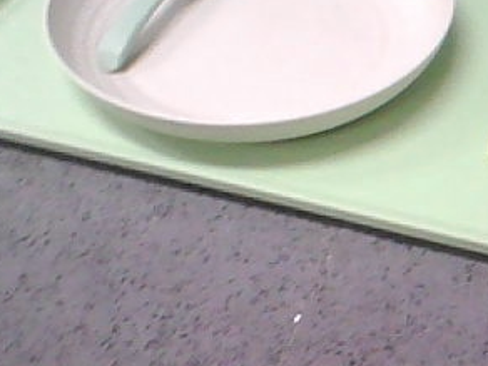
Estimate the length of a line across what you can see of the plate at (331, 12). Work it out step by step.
True size ≈ 21.7 cm
Edges: (47, 29), (453, 9)
Size in pixels = √((453 − 47)² + (29 − 9)²) = 406 px
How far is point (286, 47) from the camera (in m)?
0.469
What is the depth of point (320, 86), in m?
0.446
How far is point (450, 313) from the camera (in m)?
0.350
